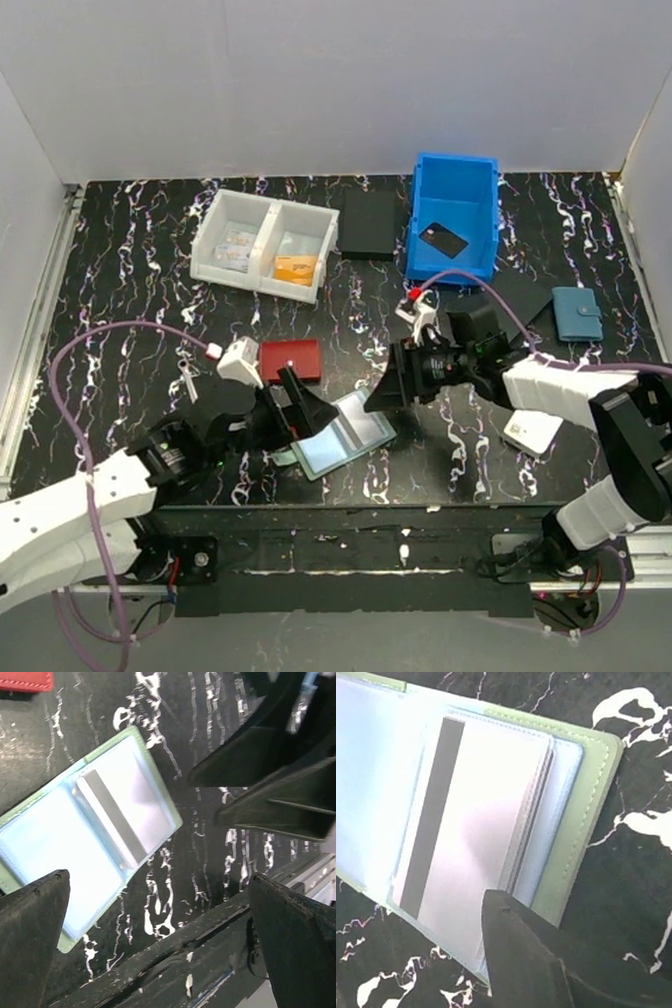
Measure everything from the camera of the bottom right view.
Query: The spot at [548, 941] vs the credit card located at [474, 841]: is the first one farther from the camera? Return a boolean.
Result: False
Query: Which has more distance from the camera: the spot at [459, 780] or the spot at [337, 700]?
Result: The spot at [337, 700].
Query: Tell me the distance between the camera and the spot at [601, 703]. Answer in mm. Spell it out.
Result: One hundred seventy-six millimetres.
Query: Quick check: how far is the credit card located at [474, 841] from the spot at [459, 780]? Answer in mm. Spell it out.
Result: Twenty-four millimetres.
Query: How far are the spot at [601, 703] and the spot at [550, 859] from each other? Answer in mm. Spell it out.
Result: Fifty-five millimetres.
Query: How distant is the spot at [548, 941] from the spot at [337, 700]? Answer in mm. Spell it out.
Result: One hundred ninety-two millimetres.
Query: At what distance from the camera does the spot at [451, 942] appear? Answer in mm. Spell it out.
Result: Two hundred four millimetres.
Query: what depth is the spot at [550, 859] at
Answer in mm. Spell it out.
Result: One hundred eighty-four millimetres.
